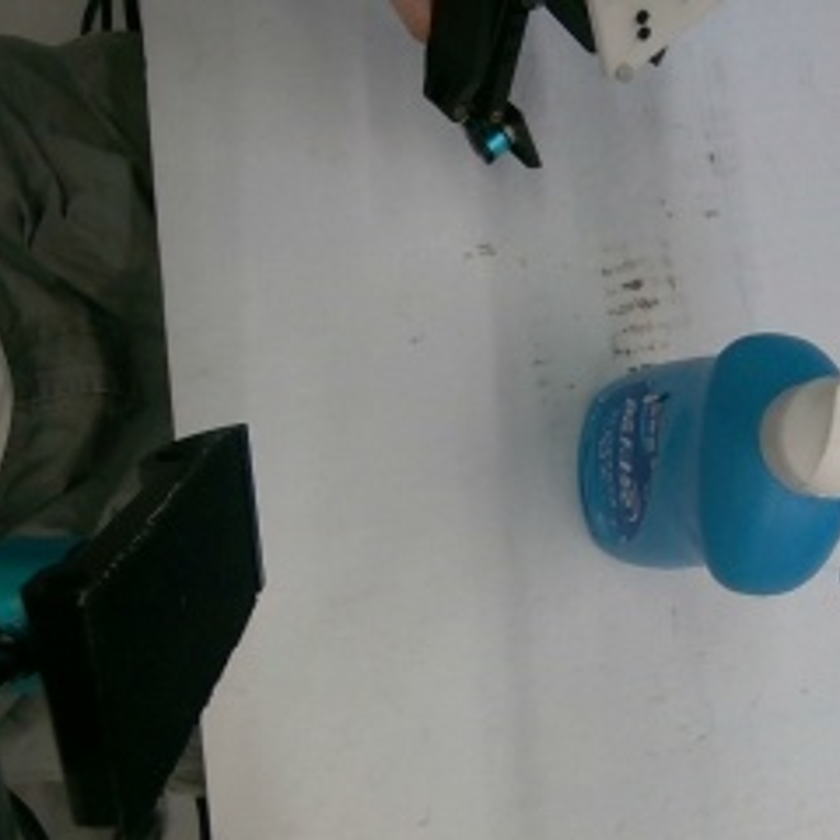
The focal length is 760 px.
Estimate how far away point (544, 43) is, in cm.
41.2
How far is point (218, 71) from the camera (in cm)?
39.1
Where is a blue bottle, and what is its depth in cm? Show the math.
Location: (722, 439)
Endpoints: (694, 560), (754, 337)
Size in pixels = sqrt((754 - 694)^2 + (560 - 337)^2) = 231 px
True size: about 7.5 cm
Distance from the camera = focal length * true size / size in pixels = 760 * 7.5 / 231 = 24.7 cm
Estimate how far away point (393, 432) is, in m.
0.384
